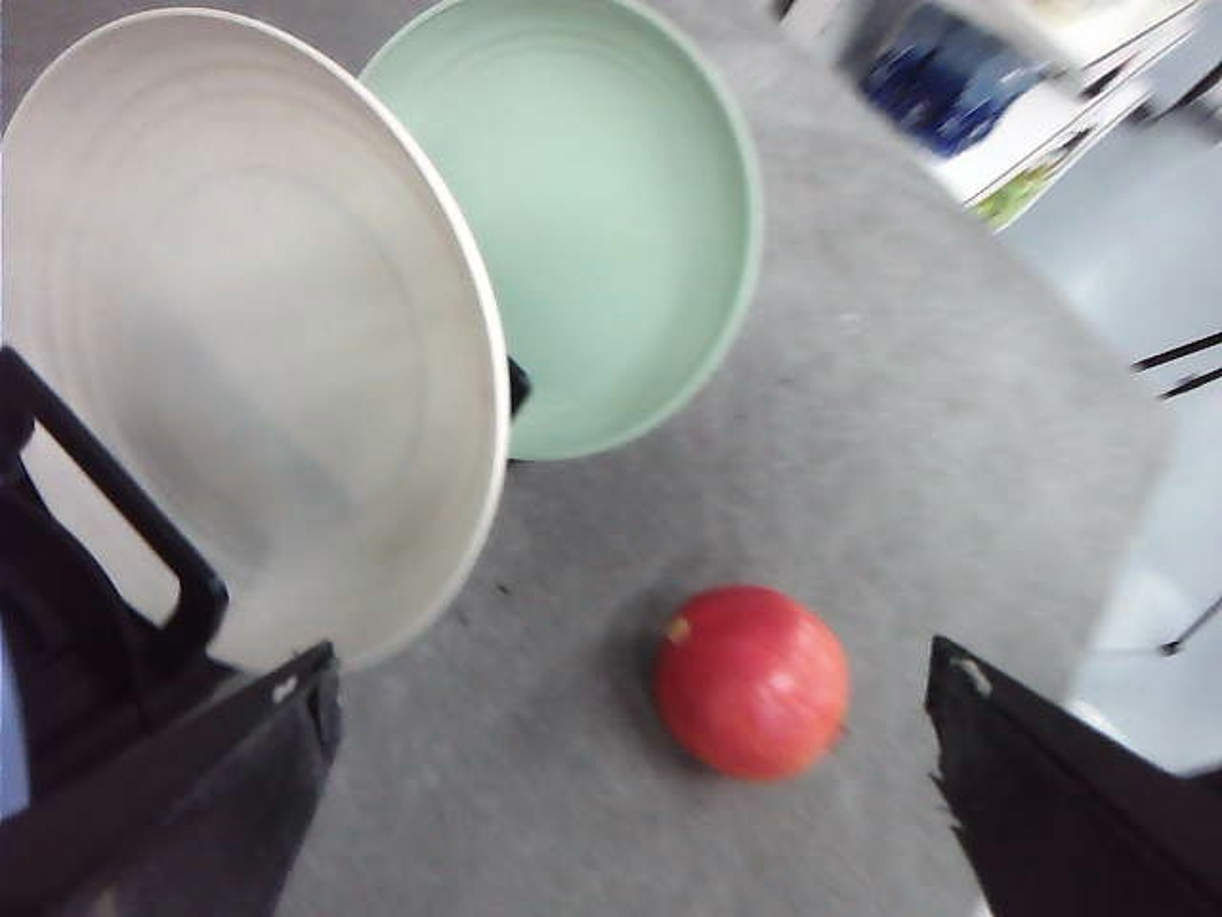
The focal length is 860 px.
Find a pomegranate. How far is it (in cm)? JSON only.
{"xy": [749, 679], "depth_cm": 34.3}
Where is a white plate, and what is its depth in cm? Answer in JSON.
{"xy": [230, 325], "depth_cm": 31.9}
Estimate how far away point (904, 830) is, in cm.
40.2
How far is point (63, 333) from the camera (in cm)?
33.1
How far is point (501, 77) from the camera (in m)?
0.388
